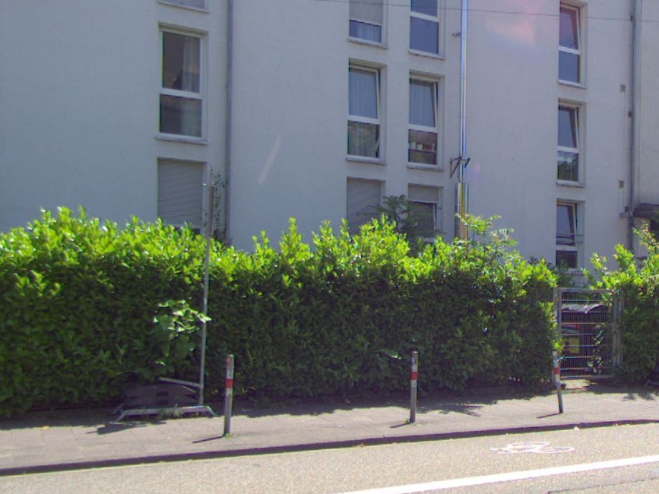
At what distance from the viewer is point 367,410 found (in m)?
10.1

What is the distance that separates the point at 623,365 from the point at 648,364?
0.57 meters

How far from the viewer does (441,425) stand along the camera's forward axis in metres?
9.07

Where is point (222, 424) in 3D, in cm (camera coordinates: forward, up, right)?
(867, -195, -120)

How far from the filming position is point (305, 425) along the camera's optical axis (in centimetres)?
901

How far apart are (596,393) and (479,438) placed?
15.3 feet

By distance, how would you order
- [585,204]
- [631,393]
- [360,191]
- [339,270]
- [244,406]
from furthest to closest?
[585,204] > [360,191] > [631,393] > [339,270] > [244,406]

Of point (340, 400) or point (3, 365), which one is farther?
point (340, 400)

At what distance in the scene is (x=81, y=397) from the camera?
32.5 ft

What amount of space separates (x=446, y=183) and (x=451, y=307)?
7.38m

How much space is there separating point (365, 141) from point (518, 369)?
779 centimetres

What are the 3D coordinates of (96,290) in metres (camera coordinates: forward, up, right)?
(10.01, -0.55, -2.92)

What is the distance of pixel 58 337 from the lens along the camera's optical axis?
9.78m

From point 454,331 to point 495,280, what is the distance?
1.29 meters

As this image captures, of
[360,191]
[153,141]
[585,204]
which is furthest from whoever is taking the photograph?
[585,204]

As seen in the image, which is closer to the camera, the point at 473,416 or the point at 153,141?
the point at 473,416

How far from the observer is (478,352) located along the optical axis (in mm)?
12043

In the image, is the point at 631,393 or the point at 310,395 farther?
the point at 631,393

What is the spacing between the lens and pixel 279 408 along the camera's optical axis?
10109 mm

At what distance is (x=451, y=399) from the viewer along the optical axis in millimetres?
11044

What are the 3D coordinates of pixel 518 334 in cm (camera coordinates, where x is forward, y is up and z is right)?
(1224, -141, 317)

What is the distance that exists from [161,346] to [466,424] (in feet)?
13.2

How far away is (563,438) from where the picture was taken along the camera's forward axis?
8.08m
